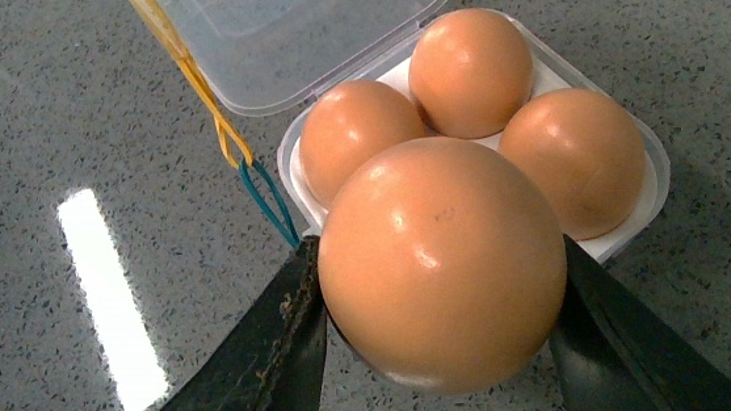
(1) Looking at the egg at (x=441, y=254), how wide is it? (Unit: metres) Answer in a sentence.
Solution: It measures about 0.039 m.
